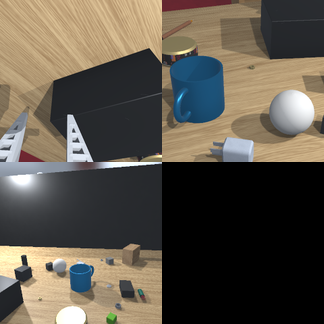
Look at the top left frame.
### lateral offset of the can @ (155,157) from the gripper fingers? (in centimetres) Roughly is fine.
25cm right

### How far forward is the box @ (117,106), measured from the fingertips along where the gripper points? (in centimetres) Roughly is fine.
Approx. 5cm

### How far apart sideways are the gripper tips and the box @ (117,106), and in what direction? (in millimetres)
78mm right

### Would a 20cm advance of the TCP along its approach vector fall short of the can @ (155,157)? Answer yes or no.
No

